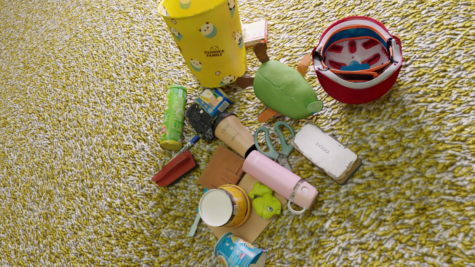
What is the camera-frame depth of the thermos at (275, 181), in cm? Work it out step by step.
Edges: (246, 158), (311, 205)
True size across the view ≈ 20.7 cm
Size in pixels = √((311 - 246)² + (205 - 158)²) = 80 px
Focal length ≈ 340 px
Distance = focal length · true size / size in pixels = 340 · 20.7 / 80 = 88.0 cm
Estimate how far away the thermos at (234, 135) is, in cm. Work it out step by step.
Edges: (217, 116), (249, 153)
True size across the view ≈ 14.3 cm
Size in pixels = √((249 - 217)² + (153 - 116)²) = 49 px
Distance = focal length · true size / size in pixels = 340 · 14.3 / 49 = 99.2 cm
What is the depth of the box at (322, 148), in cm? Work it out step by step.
Edges: (299, 130), (354, 174)
True size across the view ≈ 17.8 cm
Size in pixels = √((354 - 299)² + (174 - 130)²) = 70 px
Distance = focal length · true size / size in pixels = 340 · 17.8 / 70 = 86.5 cm
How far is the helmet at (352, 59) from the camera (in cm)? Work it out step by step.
Edges: (312, 59), (402, 59)
True size across the view ≈ 23.2 cm
Size in pixels = 402 - 312 = 90 px
Distance = focal length · true size / size in pixels = 340 · 23.2 / 90 = 87.6 cm
